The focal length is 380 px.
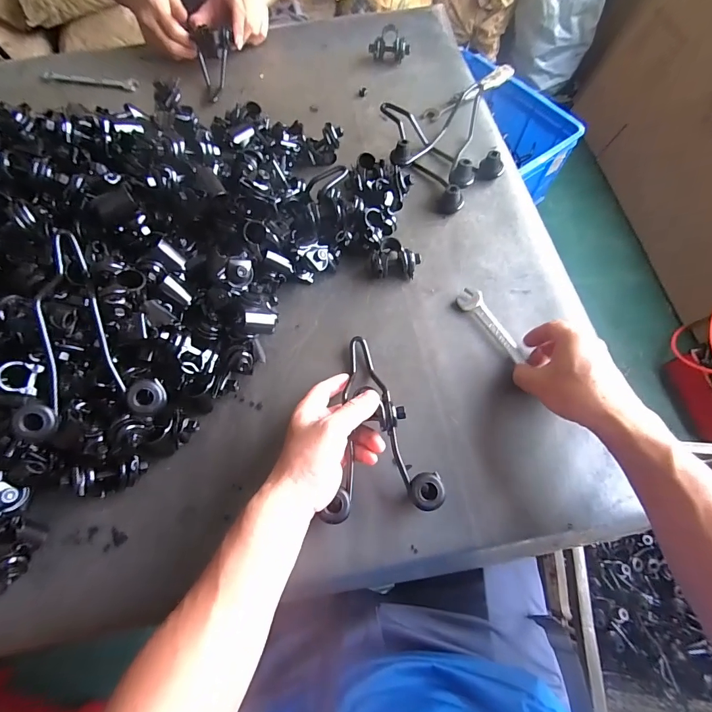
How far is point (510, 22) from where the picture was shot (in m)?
1.568

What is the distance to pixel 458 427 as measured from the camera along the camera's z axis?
0.408 m

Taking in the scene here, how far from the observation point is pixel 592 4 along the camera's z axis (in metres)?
1.401

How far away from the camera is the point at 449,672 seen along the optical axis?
0.364 m

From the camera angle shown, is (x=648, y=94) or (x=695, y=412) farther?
(x=648, y=94)

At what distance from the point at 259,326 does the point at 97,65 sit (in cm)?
70.3

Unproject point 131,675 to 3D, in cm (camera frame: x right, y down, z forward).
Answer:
(-15.4, 22.0, 25.9)

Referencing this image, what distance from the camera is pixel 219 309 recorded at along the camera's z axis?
1.380 ft

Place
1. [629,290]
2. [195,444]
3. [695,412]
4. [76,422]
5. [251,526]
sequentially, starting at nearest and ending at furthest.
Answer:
[251,526], [76,422], [195,444], [695,412], [629,290]

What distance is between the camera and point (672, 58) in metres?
1.277

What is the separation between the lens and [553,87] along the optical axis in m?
1.663

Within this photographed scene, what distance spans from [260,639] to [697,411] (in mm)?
1373

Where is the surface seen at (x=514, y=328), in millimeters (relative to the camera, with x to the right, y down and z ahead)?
(190, -33, 451)

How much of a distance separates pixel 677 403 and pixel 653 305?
33.2 cm

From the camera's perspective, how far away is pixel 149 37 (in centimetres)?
66.5

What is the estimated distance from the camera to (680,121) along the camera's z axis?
4.192 ft

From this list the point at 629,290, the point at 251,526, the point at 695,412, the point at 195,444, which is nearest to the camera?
the point at 251,526

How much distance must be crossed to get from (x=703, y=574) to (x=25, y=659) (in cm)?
117.3

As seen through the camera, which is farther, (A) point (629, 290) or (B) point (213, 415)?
(A) point (629, 290)

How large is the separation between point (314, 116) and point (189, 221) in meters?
0.324

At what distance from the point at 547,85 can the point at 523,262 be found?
66.21 inches

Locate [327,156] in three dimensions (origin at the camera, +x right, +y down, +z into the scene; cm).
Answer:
(-4.2, -29.6, 55.9)

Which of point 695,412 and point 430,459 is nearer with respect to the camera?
point 430,459
